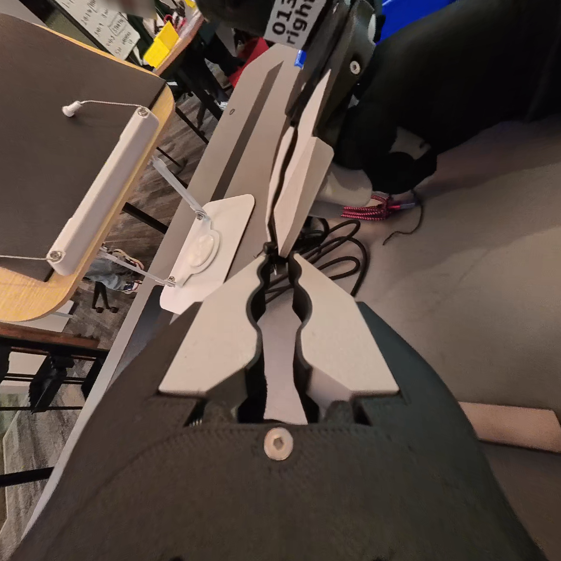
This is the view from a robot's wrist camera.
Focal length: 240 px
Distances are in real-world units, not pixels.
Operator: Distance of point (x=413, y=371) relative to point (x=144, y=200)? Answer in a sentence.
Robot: Point (x=144, y=200) and point (x=413, y=371) sit about 3945 mm from each other.
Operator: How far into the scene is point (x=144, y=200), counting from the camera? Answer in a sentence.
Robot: The photo places point (x=144, y=200) at a depth of 3302 mm.
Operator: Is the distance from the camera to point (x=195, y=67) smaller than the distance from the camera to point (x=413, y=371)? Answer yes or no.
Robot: No.
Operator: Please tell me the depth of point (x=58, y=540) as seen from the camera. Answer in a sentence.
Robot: Seen from the camera, point (x=58, y=540) lies at a depth of 38 mm.
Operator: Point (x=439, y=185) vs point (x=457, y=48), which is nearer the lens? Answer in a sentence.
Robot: Of point (x=457, y=48) and point (x=439, y=185), the one nearer the lens is point (x=457, y=48).
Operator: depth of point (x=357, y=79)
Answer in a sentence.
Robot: Along the camera's viewing axis, point (x=357, y=79) is 118 mm out.
